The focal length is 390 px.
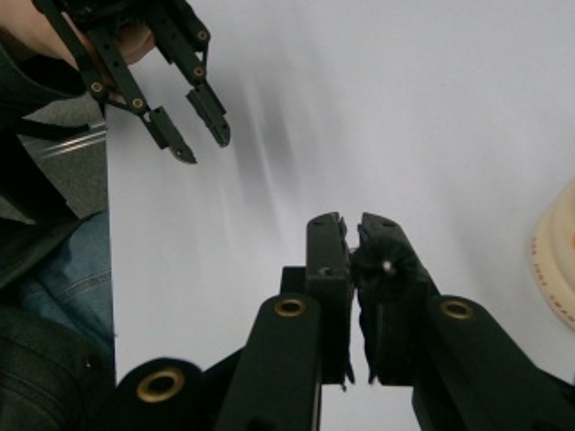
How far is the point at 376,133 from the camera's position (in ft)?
1.049

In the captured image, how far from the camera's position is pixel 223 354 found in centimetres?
26.6

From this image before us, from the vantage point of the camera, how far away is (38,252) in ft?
1.387

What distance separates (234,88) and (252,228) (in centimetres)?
15.2

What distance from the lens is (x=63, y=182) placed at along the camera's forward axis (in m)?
1.198

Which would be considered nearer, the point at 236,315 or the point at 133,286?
the point at 236,315

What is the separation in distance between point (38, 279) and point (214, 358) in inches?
10.35

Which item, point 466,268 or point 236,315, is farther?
point 236,315

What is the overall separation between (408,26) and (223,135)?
0.233 meters

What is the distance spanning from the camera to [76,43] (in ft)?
0.739

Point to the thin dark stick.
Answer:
(376, 263)

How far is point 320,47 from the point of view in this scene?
14.93 inches

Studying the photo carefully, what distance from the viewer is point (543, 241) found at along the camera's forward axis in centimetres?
22.4

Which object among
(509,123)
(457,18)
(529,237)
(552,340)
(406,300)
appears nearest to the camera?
(406,300)

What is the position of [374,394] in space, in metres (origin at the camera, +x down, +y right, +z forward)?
(0.109, 0.053, 0.234)

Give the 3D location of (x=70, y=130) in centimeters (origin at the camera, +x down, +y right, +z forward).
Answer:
(-26.3, -66.3, 123.5)

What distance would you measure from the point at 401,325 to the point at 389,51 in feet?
1.113

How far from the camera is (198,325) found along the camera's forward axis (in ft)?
0.917
